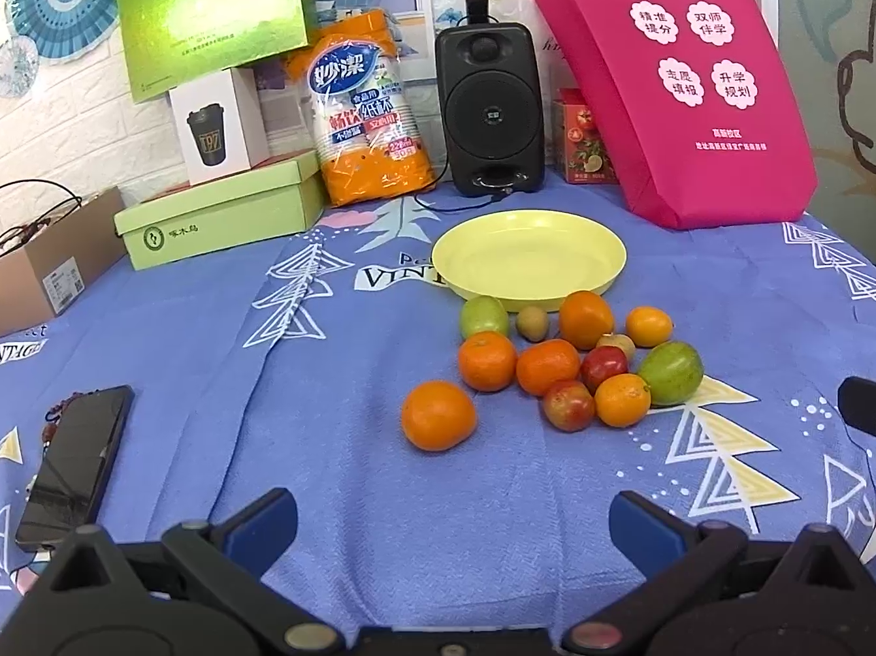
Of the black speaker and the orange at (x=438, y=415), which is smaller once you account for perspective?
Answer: orange
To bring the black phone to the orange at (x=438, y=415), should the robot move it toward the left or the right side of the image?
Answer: right
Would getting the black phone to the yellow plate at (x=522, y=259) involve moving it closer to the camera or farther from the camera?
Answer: farther
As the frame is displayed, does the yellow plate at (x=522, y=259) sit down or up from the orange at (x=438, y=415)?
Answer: up
